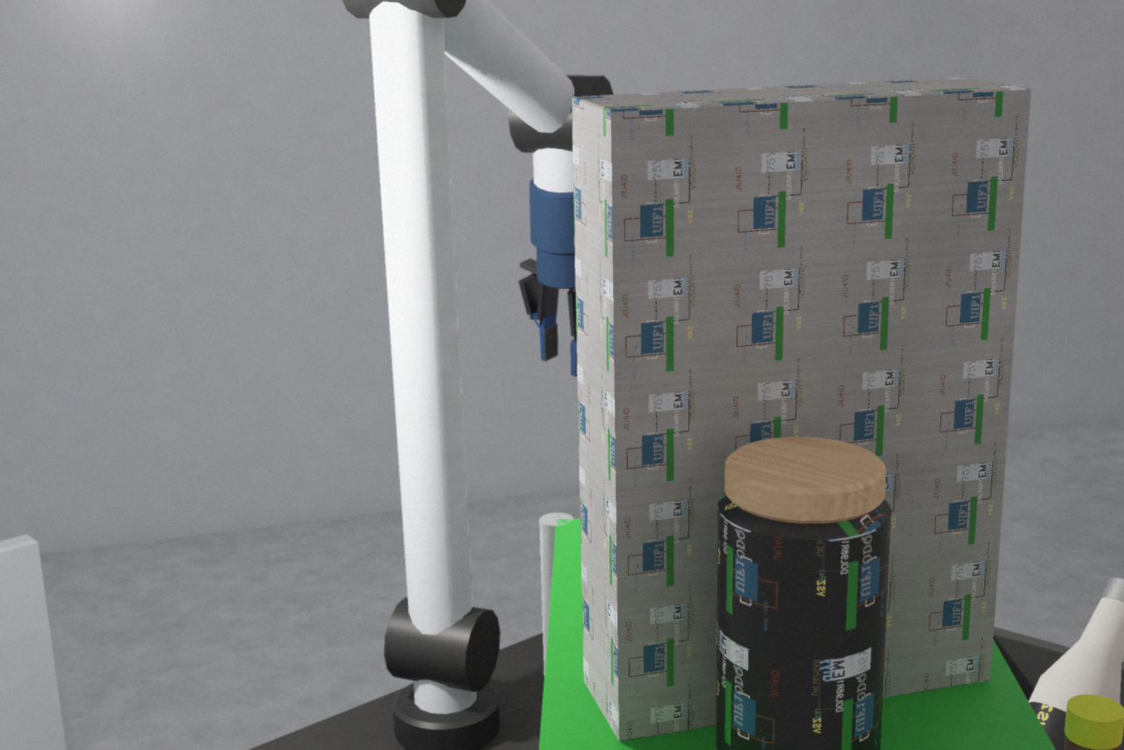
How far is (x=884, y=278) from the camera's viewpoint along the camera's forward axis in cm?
63.5

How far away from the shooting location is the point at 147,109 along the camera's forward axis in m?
3.265

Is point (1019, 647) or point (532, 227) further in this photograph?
point (532, 227)

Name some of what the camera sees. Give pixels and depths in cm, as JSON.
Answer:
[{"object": "jar", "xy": [802, 596], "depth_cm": 57.6}]

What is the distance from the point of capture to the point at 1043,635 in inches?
116.29

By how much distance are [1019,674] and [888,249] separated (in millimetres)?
755

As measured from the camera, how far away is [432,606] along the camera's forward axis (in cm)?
129.7

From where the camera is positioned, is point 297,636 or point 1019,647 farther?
point 297,636

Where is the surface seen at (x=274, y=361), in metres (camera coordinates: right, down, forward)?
(-0.697, -0.033, 3.501)

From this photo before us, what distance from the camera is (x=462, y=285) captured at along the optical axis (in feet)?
11.737

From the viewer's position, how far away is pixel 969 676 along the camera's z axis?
70.6 centimetres

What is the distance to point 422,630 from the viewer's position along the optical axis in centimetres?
130.8

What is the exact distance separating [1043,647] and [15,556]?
126.2cm

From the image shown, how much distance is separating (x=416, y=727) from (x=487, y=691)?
0.272 feet

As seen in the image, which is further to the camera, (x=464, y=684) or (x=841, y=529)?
(x=464, y=684)

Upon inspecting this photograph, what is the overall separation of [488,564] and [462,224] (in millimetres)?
831

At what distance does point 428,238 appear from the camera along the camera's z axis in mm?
1198

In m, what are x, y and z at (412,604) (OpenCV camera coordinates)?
(-0.136, 0.208, 1.310)
